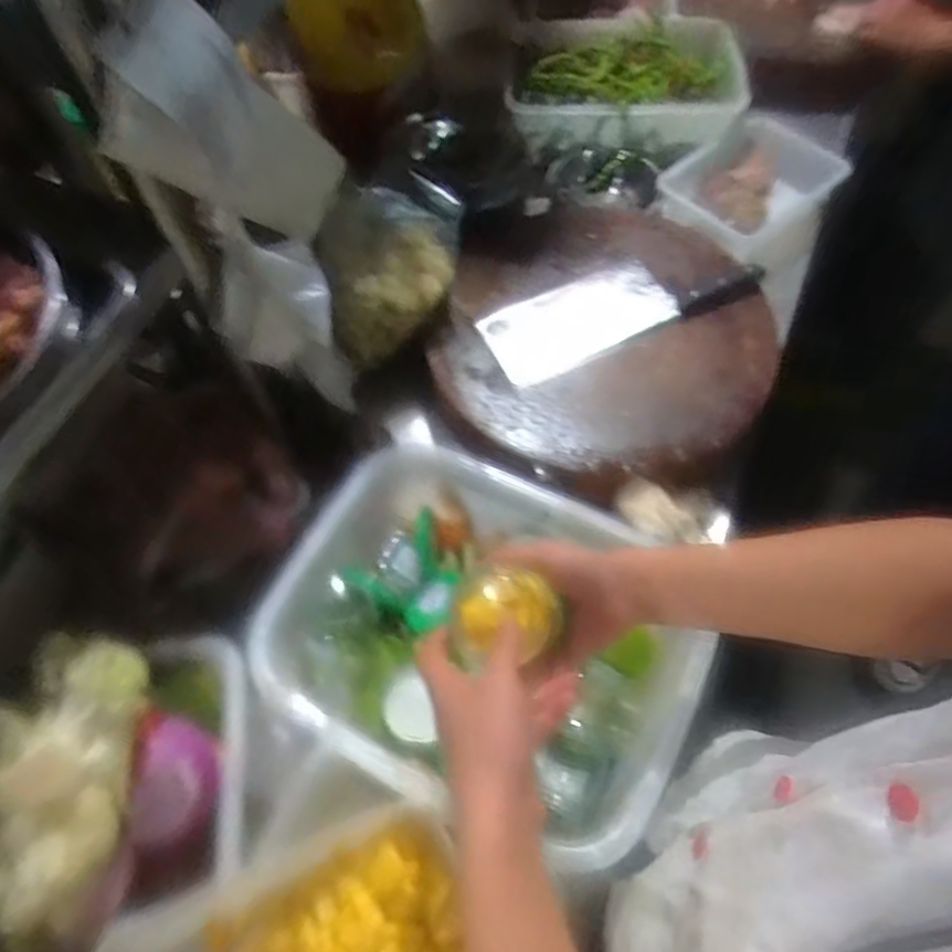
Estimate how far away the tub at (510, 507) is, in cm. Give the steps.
Edge pixels: (247, 651), (717, 651)
Real size ≈ 45.0 cm
Apparent size = 717 − 247 = 470 px
Focal length ≈ 710 px
Depth = focal length × real size / apparent size = 710 × 45.0 / 470 = 68.0 cm
